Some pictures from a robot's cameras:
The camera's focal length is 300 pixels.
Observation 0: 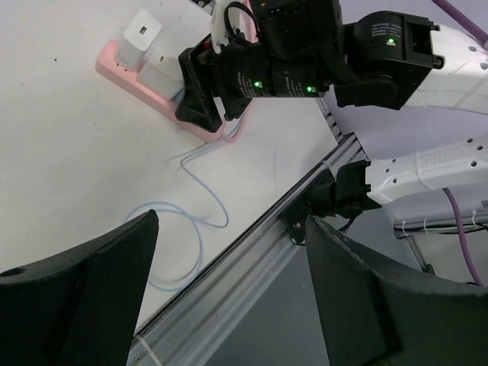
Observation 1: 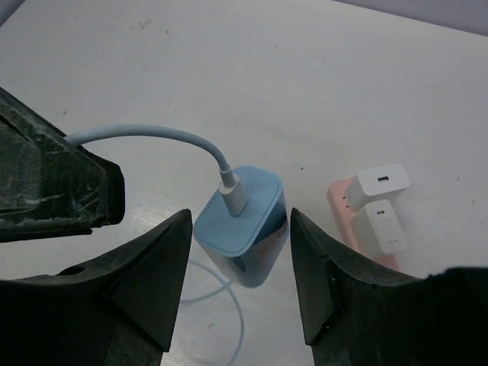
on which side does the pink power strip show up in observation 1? right
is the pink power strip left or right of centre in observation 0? left
